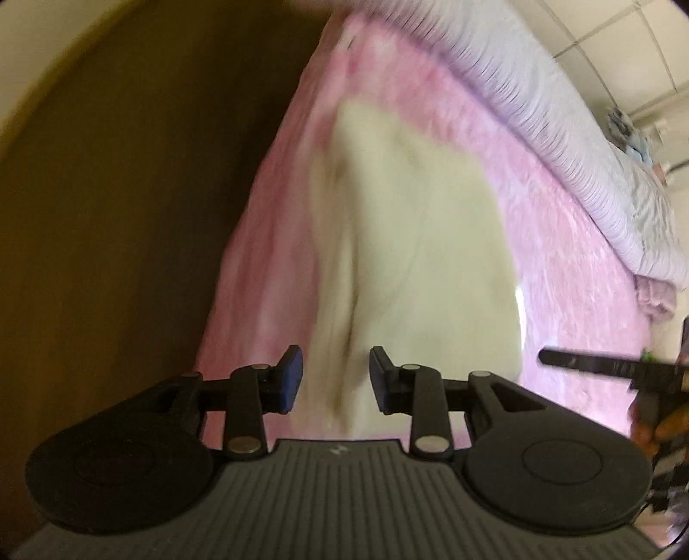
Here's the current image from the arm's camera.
Query: Tell me the distance from the viewpoint to pixel (x=287, y=283). (Unit: cm) Answer in a sentence.
Result: Pixel (x=287, y=283) has a depth from the camera of 22.8 cm.
Query: Let me know the depth of pixel (x=323, y=235). (Unit: cm) Answer in a sentence.
Result: Pixel (x=323, y=235) lies at roughly 22.3 cm from the camera.
Query: Taking depth into account, what's the distance between pixel (x=343, y=458) and pixel (x=203, y=135) in cm? Answer in a sentence.
Result: Between pixel (x=343, y=458) and pixel (x=203, y=135), the distance is 97.3 cm.
Query: Not the pixel distance, the real one: how far is pixel (x=516, y=348) from pixel (x=287, y=283) in cm? Tell me briefly.
Result: Straight-line distance, pixel (x=516, y=348) to pixel (x=287, y=283): 22.3 cm.
Query: delta depth pixel (x=516, y=348) vs pixel (x=343, y=458) in cm? Answer in a sentence.
Result: The distance from the camera to pixel (x=516, y=348) exceeds that to pixel (x=343, y=458) by 21.7 cm.
Query: Does pixel (x=373, y=57) lie beyond 70 cm of the camera?
Result: no
Query: Next, the distance between pixel (x=220, y=225) and pixel (x=373, y=57). (Unit: cm) Answer in a sentence.
Result: The straight-line distance between pixel (x=220, y=225) and pixel (x=373, y=57) is 58.3 cm.
Query: From the camera, how far is pixel (x=203, y=135) in cm? Answer in a sentence.
Result: Relative to the camera, pixel (x=203, y=135) sits at a depth of 81.6 cm.
